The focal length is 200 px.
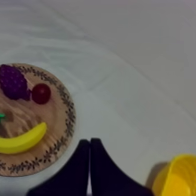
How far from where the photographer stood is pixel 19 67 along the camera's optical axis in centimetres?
52.1

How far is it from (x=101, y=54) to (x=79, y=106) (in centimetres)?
21.2

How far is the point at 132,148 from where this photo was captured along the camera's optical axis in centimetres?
49.6

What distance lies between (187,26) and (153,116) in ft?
0.904

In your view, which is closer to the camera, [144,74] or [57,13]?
[144,74]

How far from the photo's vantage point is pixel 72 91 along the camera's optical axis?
53.5cm

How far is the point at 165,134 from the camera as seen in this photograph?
1.794 feet

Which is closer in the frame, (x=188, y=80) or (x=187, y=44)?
(x=187, y=44)

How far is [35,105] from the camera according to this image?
48.4 cm

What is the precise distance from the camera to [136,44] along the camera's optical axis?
24.27 inches

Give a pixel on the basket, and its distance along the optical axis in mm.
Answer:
(187, 176), 465 mm

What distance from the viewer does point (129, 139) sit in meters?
0.507

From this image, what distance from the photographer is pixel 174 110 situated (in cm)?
60.3

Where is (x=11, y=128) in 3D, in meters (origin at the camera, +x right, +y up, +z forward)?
(-0.200, -0.071, 0.433)

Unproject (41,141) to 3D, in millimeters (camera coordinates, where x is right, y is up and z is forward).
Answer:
(-127, -98, 435)

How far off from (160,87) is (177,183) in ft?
1.001

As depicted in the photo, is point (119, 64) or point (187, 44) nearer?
point (187, 44)

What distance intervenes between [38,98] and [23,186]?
20.9cm
